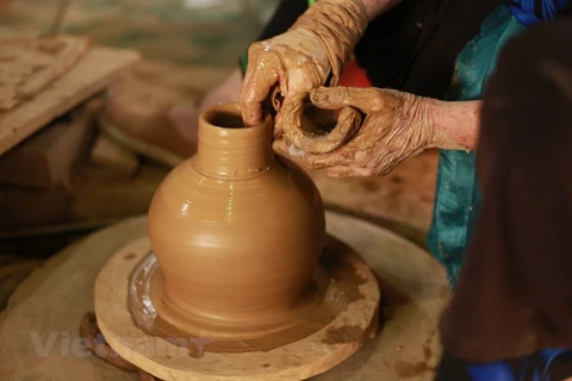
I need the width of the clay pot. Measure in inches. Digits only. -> 7
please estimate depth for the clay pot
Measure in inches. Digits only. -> 43
